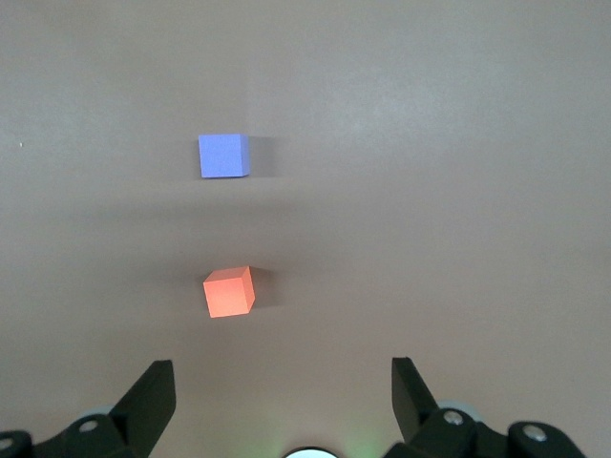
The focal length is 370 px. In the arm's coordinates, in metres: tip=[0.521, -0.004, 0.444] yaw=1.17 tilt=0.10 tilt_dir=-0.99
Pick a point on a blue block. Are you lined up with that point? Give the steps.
Blue block: pixel (223, 153)
Where the gripper would land: (313, 212)
Gap right in the image ≈ -0.124 m
Gap up in the image ≈ 0.096 m
Image right, in the arm's axes = (cos(yaw), sin(yaw)) = (cos(1.17), sin(1.17)) = (0.390, 0.921)
Image up, in the arm's axes = (-sin(yaw), cos(yaw)) = (-0.921, 0.390)
Move = gap right * image right + gap up * image up = -0.124 * (0.390, 0.921) + 0.096 * (-0.921, 0.390) = (-0.137, -0.077) m
Target = tip + move = (0.521, -0.004) + (-0.137, -0.077) = (0.384, -0.081) m
Distance to move = sqrt((-0.137)^2 + (-0.077)^2) = 0.157 m
Lined up (within 0.02 m)? 0.157 >= 0.02, so no
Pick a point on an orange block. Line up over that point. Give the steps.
Orange block: pixel (227, 286)
Where the gripper would land: (313, 212)
Gap right in the image ≈ -0.132 m
Gap up in the image ≈ -0.106 m
Image right, in the arm's axes = (cos(yaw), sin(yaw)) = (cos(1.17), sin(1.17)) = (0.390, 0.921)
Image up, in the arm's axes = (-sin(yaw), cos(yaw)) = (-0.921, 0.390)
Move = gap right * image right + gap up * image up = -0.132 * (0.390, 0.921) + (-0.106) * (-0.921, 0.390) = (0.046, -0.163) m
Target = tip + move = (0.521, -0.004) + (0.046, -0.163) = (0.567, -0.167) m
Distance to move = sqrt(0.046^2 + (-0.163)^2) = 0.169 m
Lined up to begin with (within 0.02 m)? 0.169 >= 0.02, so no
